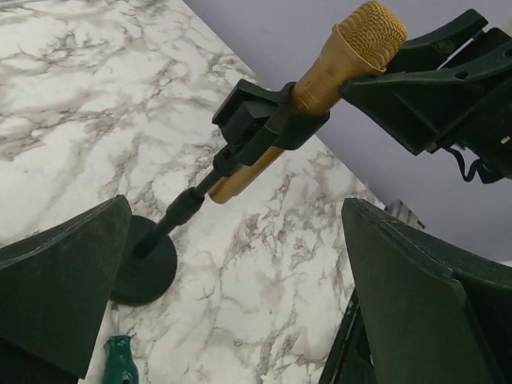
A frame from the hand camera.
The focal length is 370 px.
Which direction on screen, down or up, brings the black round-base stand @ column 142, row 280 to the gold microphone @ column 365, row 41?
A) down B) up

B

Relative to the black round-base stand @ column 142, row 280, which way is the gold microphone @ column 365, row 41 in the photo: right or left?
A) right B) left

A

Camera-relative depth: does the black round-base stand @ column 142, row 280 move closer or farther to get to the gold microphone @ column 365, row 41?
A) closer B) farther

A

